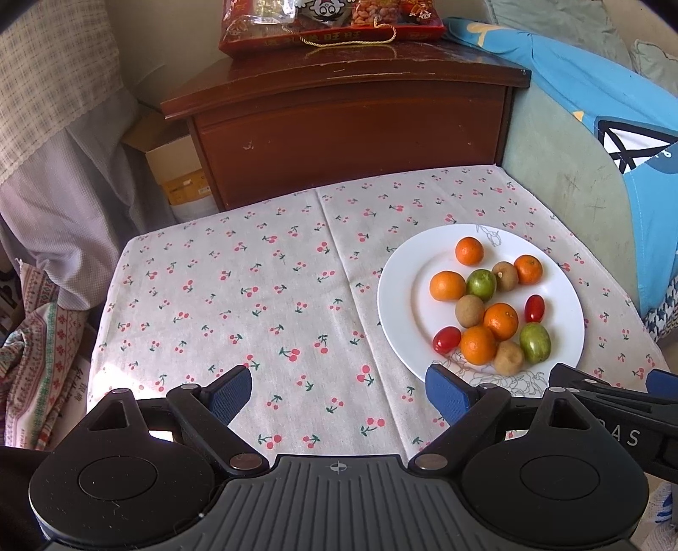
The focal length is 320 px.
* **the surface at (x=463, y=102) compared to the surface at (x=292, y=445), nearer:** surface at (x=292, y=445)
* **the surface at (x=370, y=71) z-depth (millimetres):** 302
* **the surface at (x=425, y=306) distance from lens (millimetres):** 277
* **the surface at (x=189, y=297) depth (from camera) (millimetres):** 314
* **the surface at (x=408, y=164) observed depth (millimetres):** 425
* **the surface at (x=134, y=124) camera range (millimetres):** 486
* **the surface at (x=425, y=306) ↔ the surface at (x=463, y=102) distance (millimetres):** 299
